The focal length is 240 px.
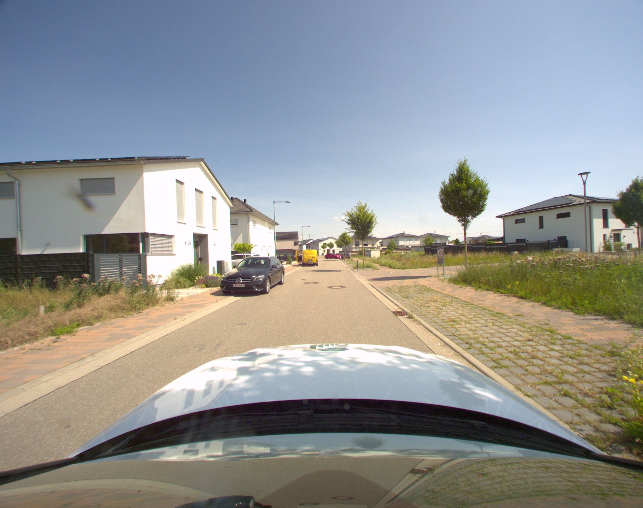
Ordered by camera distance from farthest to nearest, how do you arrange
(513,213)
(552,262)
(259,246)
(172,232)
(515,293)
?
1. (513,213)
2. (259,246)
3. (172,232)
4. (552,262)
5. (515,293)

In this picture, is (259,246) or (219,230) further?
(259,246)

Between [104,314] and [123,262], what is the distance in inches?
189

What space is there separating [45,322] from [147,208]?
24.8 ft

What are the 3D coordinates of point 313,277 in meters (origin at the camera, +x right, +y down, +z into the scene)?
(-0.82, 1.60, 15.51)

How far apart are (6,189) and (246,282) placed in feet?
40.7

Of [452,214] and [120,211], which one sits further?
[452,214]

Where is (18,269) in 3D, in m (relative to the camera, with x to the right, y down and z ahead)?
(-10.57, 0.55, 8.28)

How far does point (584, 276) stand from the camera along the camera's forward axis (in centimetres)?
595

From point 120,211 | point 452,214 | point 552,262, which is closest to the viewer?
point 552,262

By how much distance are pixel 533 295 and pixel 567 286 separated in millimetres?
756

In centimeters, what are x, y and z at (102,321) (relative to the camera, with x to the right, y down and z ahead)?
(-507, 155, 546)

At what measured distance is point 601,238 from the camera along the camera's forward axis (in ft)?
93.4

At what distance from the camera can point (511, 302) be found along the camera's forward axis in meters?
6.25

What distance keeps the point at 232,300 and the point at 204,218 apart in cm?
970

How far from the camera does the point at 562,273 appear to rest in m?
6.89

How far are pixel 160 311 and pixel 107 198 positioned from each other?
771 centimetres

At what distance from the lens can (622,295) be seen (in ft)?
16.2

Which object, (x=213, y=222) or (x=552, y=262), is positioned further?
(x=213, y=222)

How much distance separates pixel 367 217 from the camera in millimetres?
20242

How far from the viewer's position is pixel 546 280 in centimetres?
648

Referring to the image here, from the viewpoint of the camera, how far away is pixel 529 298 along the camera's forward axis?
251 inches

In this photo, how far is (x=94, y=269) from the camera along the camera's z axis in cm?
829
